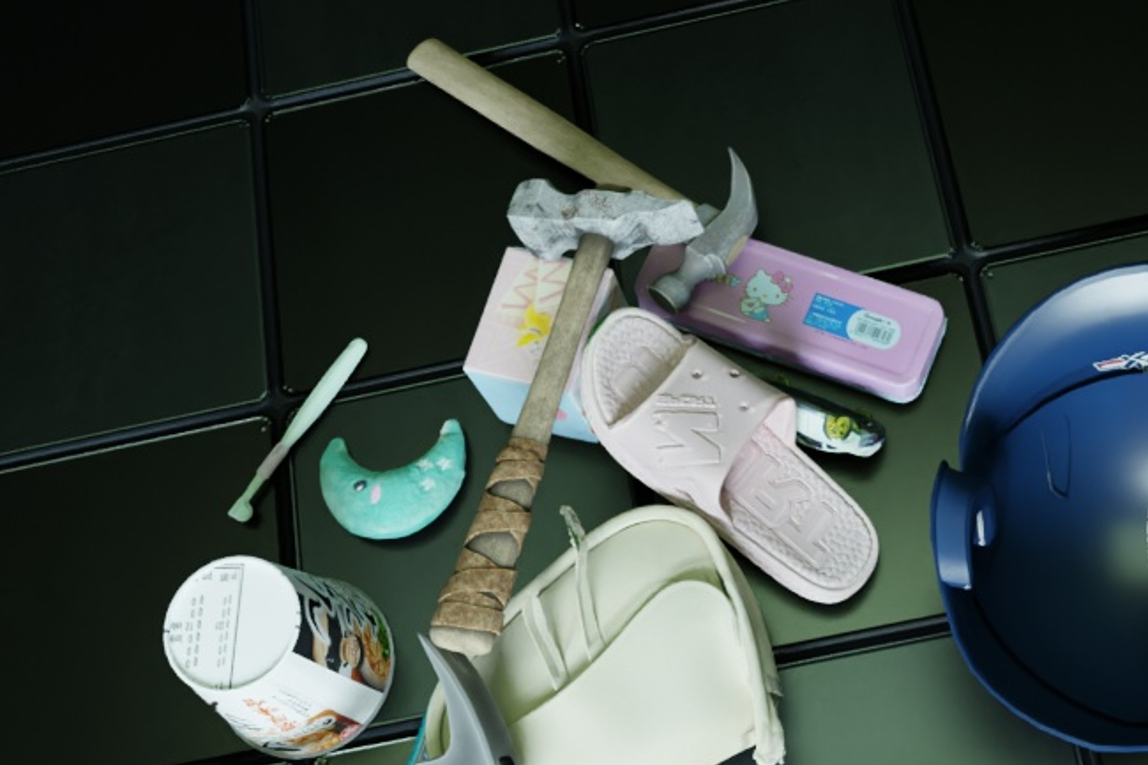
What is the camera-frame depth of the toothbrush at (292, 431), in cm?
114.2
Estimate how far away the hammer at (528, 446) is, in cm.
98.3
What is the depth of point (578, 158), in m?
1.152
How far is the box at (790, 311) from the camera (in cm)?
111.7
